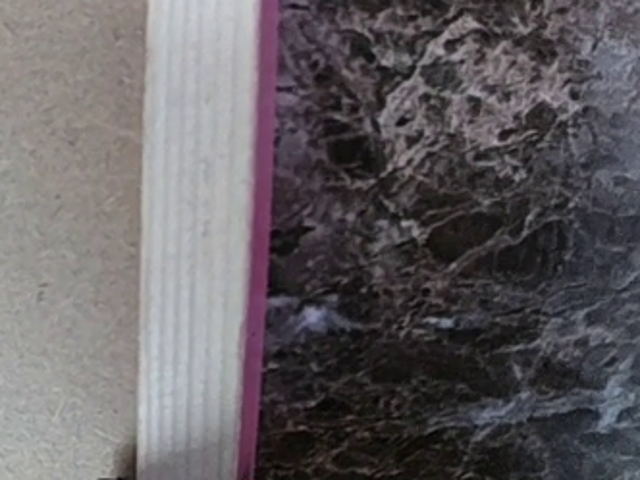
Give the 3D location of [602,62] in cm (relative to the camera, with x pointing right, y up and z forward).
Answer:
(4.4, 2.5, 9.3)

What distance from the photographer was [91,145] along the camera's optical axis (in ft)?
0.30

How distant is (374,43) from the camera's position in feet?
0.31

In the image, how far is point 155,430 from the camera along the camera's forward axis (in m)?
0.09

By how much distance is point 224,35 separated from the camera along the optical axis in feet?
0.27

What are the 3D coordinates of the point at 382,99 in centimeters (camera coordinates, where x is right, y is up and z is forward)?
(0.9, 2.0, 9.5)

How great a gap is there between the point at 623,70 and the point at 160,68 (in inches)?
2.71

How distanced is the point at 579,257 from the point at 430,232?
0.080 feet

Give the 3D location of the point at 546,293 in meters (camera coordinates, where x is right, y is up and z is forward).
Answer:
(0.035, -0.009, 0.100)

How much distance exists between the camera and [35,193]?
0.09 metres

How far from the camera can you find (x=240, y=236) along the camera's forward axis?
0.290ft

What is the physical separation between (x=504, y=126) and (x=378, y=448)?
54mm

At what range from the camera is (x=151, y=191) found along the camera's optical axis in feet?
0.29

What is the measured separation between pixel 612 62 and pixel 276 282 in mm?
62

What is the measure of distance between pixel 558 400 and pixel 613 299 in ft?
0.06

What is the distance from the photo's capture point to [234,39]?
83 mm

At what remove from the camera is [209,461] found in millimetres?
94
